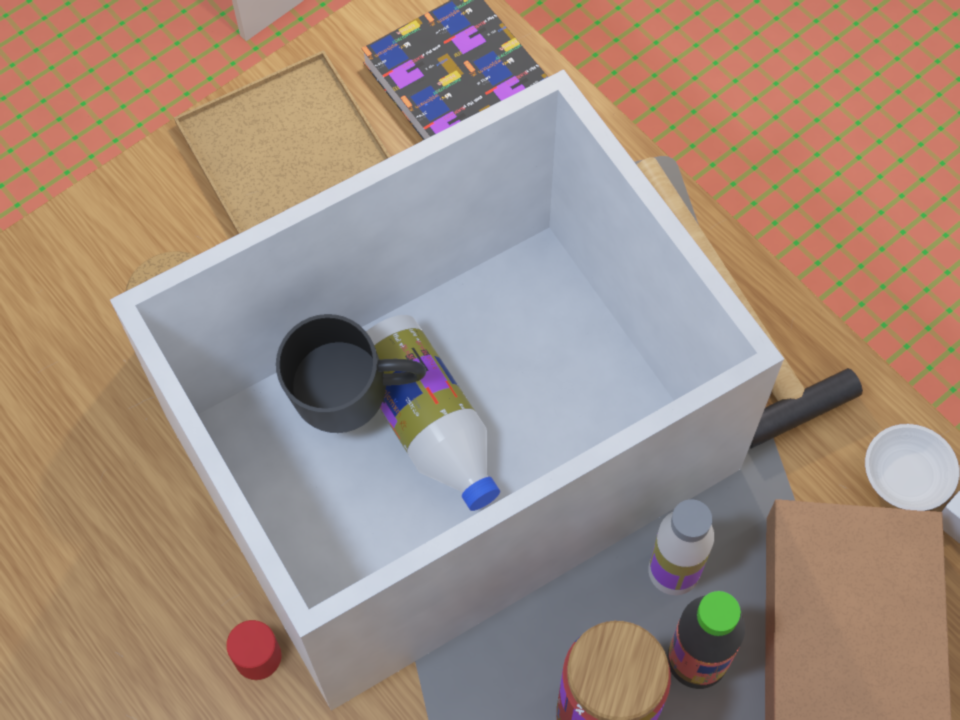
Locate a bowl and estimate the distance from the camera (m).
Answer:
(912, 467), 1.329 m

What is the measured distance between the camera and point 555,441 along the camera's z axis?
134.0 centimetres

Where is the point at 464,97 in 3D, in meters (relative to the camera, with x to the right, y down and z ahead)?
(-0.015, -0.248, 1.469)

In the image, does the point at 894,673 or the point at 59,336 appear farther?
the point at 59,336

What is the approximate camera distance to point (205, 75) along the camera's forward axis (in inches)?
88.20

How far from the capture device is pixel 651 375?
1.366m

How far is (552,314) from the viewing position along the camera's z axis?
4.570 feet

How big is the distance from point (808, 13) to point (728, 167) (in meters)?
0.298

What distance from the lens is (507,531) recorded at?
1.107 m

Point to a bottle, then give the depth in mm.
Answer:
(682, 548), 1192 mm

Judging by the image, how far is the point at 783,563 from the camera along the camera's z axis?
4.083ft

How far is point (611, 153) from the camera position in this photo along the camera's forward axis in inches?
47.61

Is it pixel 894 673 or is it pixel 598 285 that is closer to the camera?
pixel 894 673

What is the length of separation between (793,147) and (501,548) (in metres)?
1.210

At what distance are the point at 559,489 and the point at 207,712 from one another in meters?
0.369

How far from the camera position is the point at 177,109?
221.5 cm

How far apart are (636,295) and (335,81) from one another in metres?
0.398

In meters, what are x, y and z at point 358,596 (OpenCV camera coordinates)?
(-0.083, 0.161, 1.058)

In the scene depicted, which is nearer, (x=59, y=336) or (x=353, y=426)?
(x=353, y=426)
